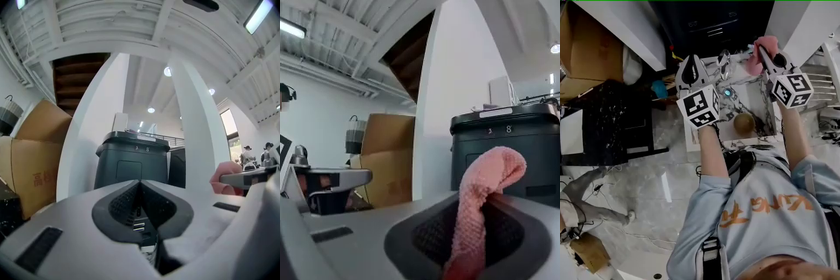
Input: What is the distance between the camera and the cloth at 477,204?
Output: 0.3ft
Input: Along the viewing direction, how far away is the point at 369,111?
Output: 11.8ft
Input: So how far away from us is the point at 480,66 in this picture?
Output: 4.6ft
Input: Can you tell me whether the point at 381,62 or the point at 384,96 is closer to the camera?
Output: the point at 381,62
